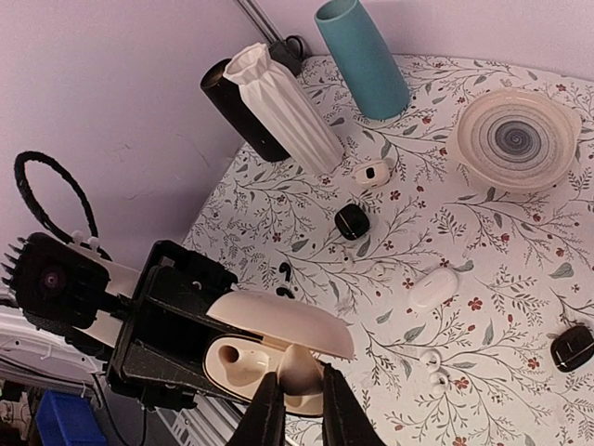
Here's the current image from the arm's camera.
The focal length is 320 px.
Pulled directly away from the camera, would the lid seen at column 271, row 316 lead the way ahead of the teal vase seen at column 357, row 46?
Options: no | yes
no
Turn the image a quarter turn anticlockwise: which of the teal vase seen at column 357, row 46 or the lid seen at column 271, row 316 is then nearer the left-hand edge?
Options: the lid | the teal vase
the teal vase
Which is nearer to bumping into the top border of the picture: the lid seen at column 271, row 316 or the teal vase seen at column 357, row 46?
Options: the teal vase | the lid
the teal vase
